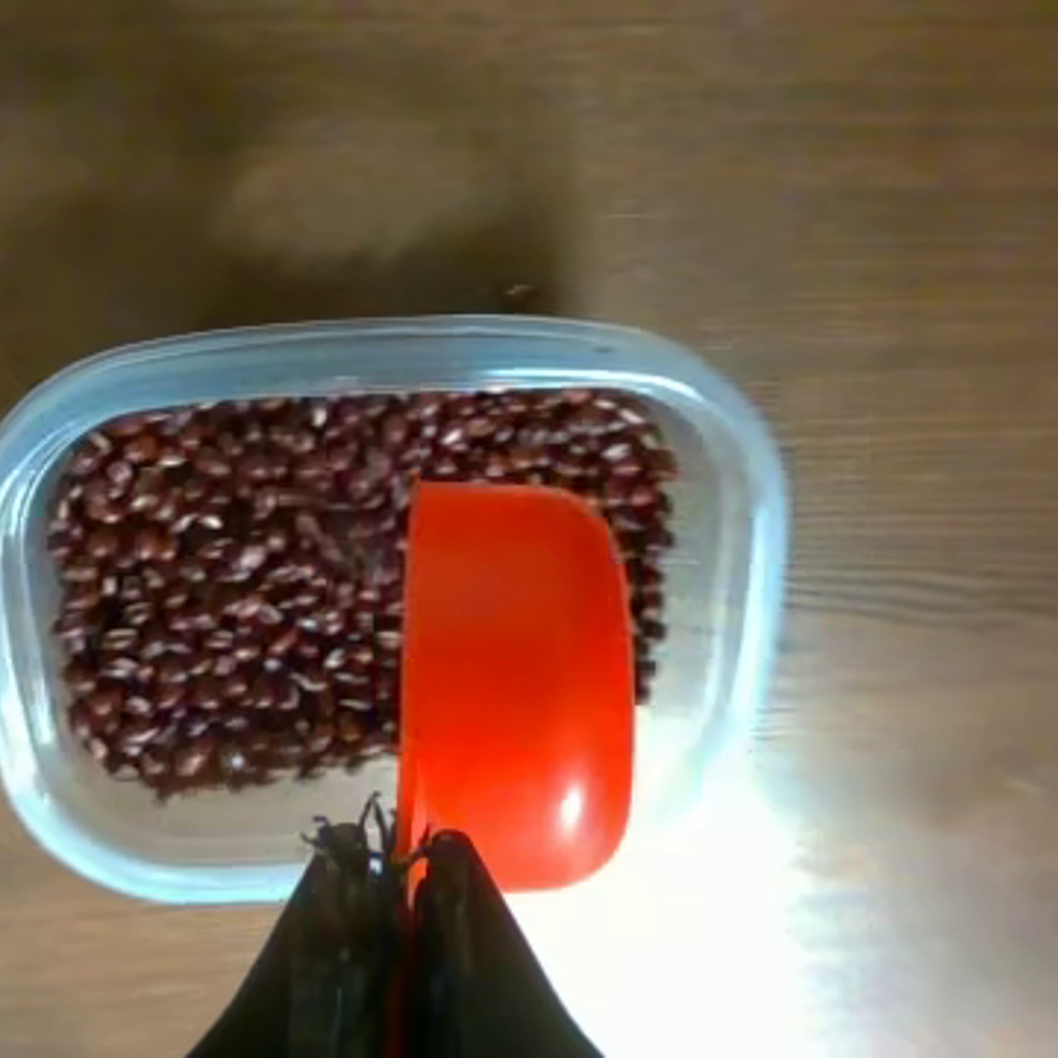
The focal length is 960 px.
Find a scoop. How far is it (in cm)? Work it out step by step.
Location: (515, 648)
Edges: (404, 683), (633, 691)
Apparent span = sqrt((633 - 404)**2 + (691 - 683)**2) = 229 px
Actual span ~ 2.8 cm
Distance from the camera = focal length * actual span / apparent span = 960 * 2.8 / 229 = 11.7 cm
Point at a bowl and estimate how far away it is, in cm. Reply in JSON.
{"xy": [207, 847], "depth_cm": 20.6}
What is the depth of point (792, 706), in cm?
30.2
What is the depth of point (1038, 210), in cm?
25.8
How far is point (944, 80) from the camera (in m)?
0.243
